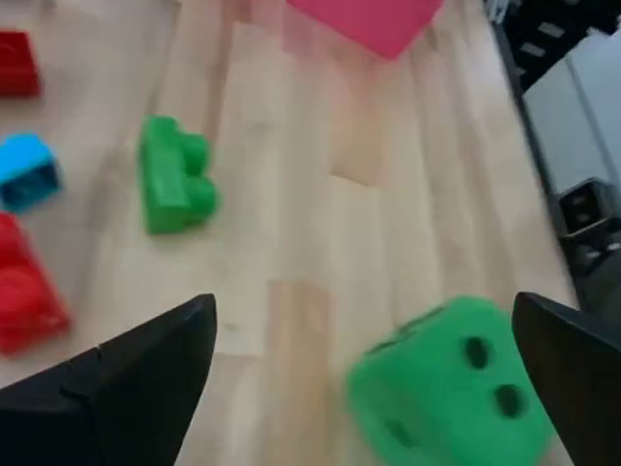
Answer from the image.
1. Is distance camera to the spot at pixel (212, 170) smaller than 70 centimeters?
Yes.
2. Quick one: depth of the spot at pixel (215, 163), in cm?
Approx. 28.9 centimeters.
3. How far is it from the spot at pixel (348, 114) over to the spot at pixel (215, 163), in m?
Approx. 0.133 meters.
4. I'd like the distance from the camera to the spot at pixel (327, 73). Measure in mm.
Approx. 377 millimeters.
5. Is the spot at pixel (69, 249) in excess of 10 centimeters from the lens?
Yes.
